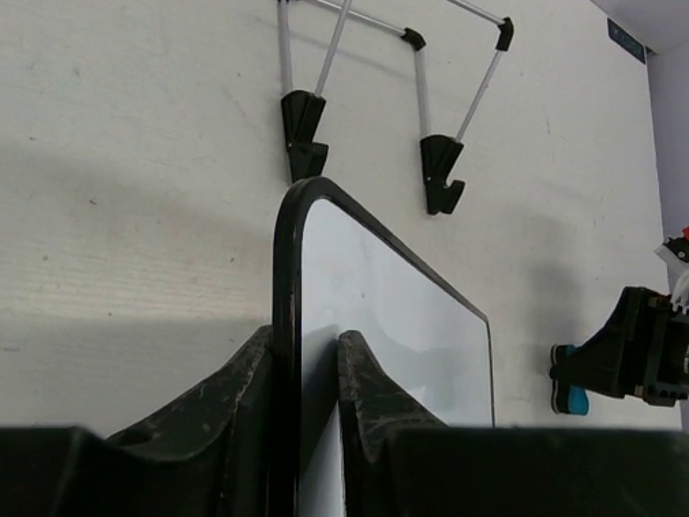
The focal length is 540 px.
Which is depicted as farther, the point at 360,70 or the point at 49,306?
the point at 360,70

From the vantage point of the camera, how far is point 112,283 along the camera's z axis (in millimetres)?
317

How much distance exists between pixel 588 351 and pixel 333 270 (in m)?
0.44

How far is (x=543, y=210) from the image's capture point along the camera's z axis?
0.60 m

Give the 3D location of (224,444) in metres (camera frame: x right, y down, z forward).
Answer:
(-0.017, 0.026, 0.073)

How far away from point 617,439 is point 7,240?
0.33m

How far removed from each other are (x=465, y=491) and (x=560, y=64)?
746 millimetres

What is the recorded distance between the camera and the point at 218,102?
15.03 inches

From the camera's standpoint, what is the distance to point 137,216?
33.3 cm

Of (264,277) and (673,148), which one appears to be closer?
(264,277)

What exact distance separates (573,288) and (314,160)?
38.1cm

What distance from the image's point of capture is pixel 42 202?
30.1 cm

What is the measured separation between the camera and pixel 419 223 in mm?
482

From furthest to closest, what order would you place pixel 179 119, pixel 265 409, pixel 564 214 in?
1. pixel 564 214
2. pixel 179 119
3. pixel 265 409

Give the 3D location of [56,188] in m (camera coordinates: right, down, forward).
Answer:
(-0.168, -0.041, 0.307)

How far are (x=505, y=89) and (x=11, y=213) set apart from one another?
0.50 meters

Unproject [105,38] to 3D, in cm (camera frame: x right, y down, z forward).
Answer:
(-15.2, -14.0, 34.0)

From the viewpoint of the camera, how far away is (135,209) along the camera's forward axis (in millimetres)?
333

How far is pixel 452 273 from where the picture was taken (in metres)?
0.50

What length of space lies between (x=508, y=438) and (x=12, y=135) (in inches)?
13.40

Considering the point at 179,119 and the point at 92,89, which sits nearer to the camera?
the point at 92,89

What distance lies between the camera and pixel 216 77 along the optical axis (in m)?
0.38

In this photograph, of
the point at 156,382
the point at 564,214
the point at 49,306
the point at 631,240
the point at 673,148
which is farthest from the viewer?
the point at 673,148
